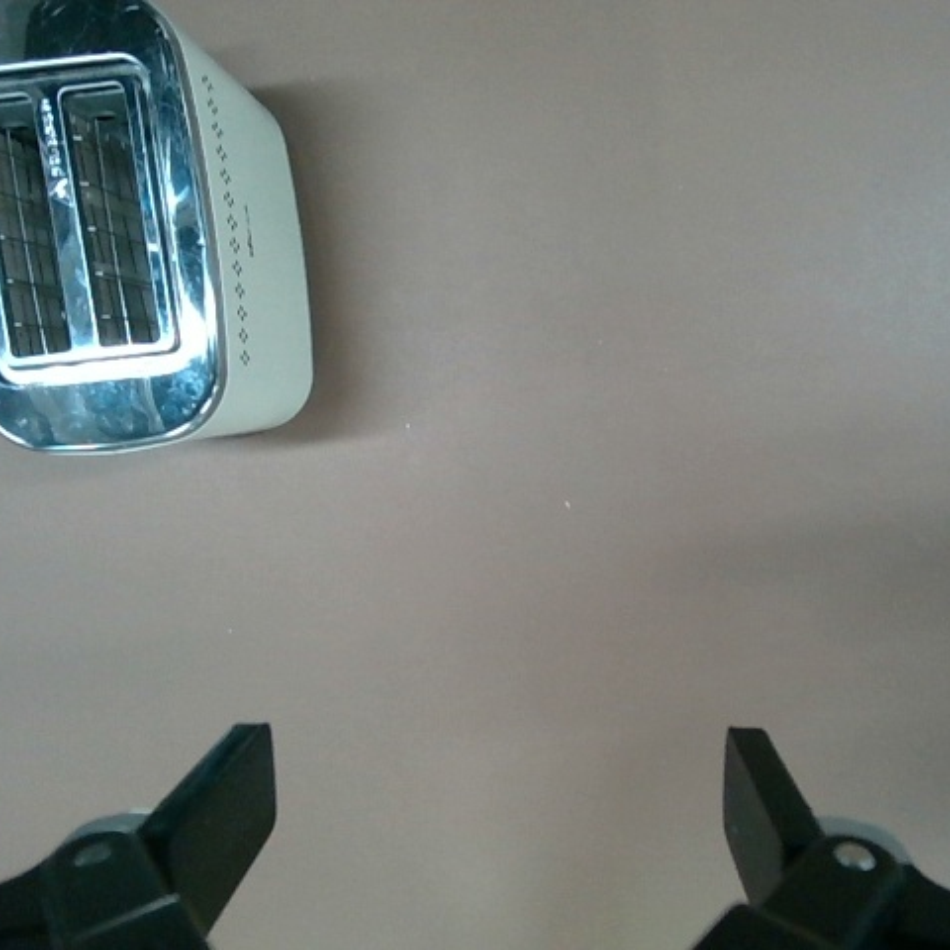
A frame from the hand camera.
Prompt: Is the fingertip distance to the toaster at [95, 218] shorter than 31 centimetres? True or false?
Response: False.

